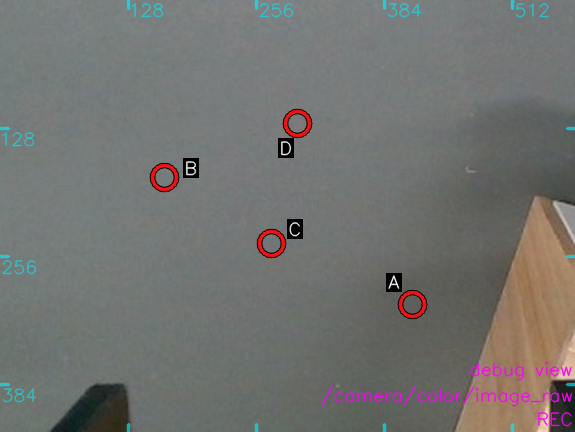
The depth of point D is 0.588 m.
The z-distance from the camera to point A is 0.614 m.
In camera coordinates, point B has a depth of 0.625 m.
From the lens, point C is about 0.623 m away.
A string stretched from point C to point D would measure 0.107 m.
